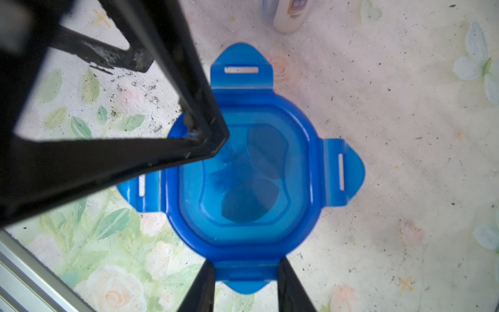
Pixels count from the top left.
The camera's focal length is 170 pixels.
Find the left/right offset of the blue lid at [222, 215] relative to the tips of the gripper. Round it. Left: 1 centimeter.
